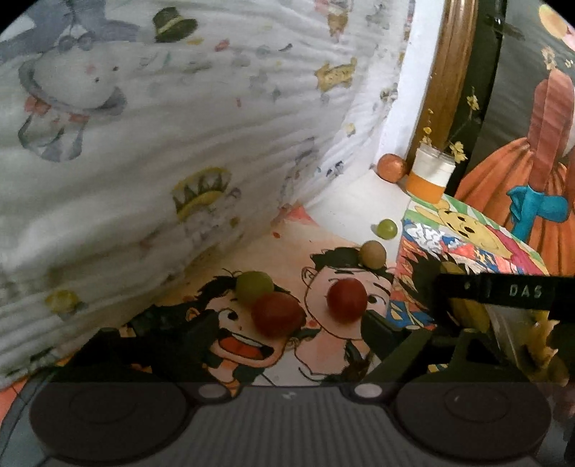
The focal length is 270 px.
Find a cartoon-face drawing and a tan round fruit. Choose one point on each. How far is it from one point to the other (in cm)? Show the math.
Cartoon-face drawing: pixel (323, 344), depth ≈ 17.3 cm
Tan round fruit: pixel (373, 254), depth ≈ 24.7 cm
Difference across the image ≈ 8.3 cm
Depth difference = 24.7 − 17.3 = 7.4 cm
Straight-line distance = √(difference across the image² + depth difference²) = √(8.3² + 7.4²) = 11.1 cm
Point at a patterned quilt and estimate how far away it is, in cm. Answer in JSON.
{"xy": [151, 151], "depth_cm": 8.5}
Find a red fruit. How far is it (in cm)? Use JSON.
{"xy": [277, 313], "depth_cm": 16.0}
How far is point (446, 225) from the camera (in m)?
0.411
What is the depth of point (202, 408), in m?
0.051
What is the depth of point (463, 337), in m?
0.082
